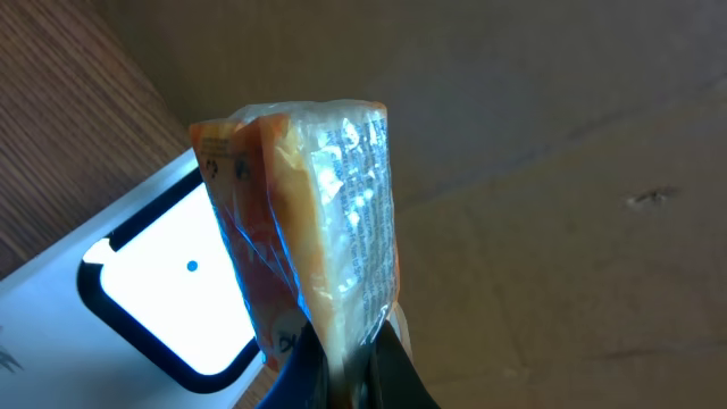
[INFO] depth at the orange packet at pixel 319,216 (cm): 6.7
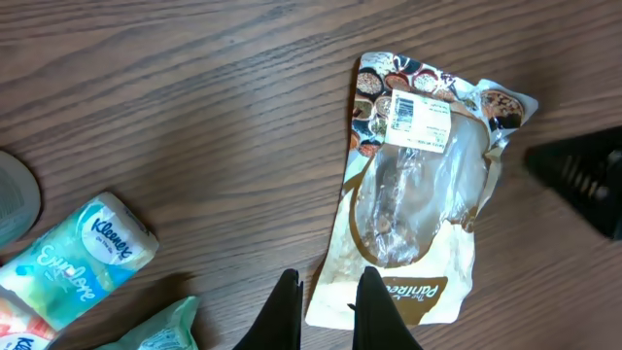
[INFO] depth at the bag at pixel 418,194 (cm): 26.2
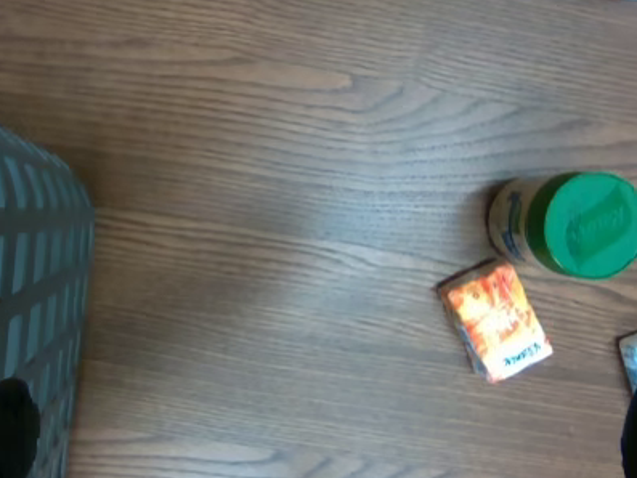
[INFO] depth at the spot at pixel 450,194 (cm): 39.3
